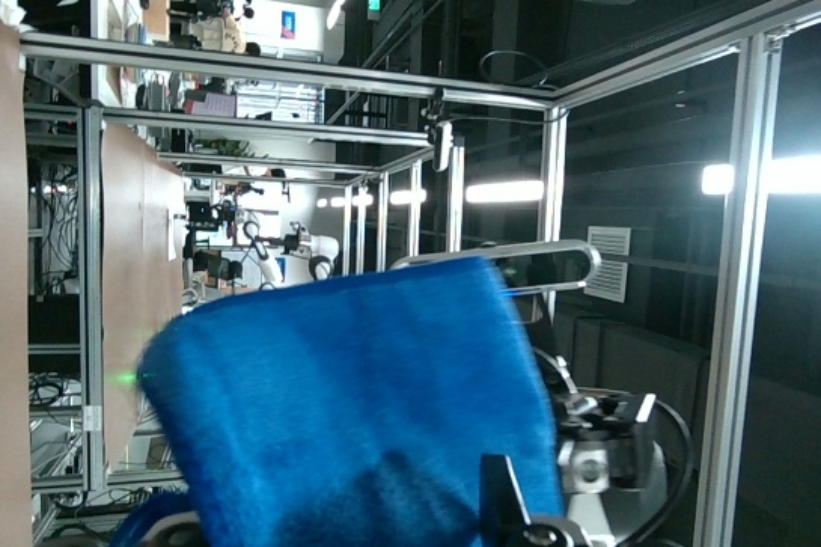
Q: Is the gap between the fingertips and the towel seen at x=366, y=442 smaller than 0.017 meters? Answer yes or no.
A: no
